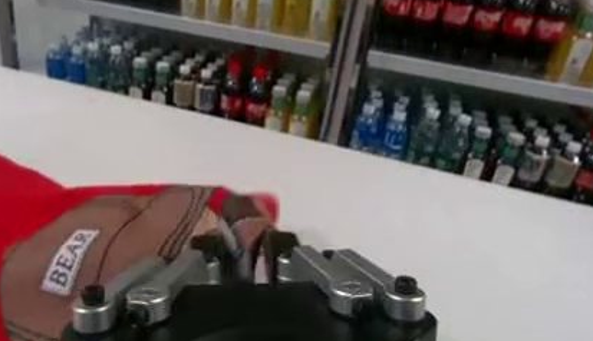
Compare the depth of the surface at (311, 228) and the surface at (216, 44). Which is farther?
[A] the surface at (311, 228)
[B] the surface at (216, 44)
B
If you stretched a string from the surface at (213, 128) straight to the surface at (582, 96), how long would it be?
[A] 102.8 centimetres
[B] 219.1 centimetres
A
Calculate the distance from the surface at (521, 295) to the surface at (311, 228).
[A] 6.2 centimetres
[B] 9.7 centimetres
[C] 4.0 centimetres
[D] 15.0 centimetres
D
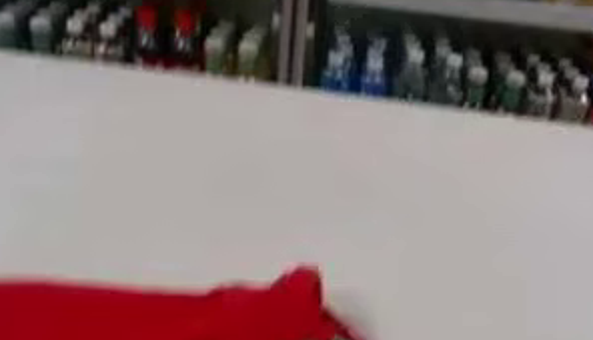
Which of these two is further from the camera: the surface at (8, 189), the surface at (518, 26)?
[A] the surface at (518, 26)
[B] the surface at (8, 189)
A
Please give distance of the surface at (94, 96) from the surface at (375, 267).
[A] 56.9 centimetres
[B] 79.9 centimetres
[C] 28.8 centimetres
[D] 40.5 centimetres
C
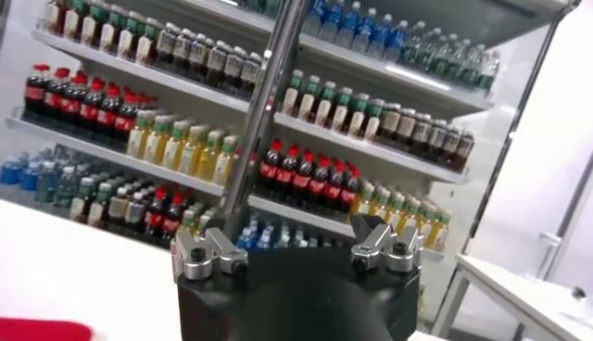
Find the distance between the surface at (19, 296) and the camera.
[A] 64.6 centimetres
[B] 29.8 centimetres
B
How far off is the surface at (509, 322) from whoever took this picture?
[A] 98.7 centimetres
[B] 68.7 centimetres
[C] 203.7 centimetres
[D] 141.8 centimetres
C
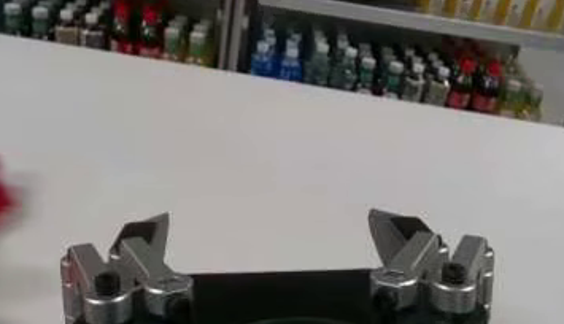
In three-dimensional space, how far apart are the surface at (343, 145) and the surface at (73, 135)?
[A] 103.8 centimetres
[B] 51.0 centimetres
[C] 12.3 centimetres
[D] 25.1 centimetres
D
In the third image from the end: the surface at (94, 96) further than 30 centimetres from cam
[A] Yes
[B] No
A
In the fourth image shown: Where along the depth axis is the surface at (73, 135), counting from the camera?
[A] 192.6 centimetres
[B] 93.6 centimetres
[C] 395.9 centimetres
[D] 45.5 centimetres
D
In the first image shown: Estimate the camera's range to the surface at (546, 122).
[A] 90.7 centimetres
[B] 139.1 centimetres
B
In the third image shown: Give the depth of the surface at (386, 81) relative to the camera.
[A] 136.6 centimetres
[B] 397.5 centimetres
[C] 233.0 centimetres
A
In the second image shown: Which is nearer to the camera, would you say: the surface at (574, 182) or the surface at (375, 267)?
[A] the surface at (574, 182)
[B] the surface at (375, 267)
B
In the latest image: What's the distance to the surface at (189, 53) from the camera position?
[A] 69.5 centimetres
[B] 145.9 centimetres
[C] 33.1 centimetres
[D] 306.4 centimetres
B
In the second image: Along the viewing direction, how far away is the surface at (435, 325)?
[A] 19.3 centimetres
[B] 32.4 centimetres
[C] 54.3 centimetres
B
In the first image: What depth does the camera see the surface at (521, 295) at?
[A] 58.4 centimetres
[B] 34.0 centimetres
B
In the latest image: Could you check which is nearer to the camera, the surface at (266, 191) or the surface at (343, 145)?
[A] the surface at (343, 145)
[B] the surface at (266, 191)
B
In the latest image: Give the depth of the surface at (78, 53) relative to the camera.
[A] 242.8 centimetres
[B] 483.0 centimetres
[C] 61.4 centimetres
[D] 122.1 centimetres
C
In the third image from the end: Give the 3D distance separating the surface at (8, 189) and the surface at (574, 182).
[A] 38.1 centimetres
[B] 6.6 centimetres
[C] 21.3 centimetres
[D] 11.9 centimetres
A
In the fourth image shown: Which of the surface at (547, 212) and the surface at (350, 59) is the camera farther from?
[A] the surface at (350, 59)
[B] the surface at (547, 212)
A
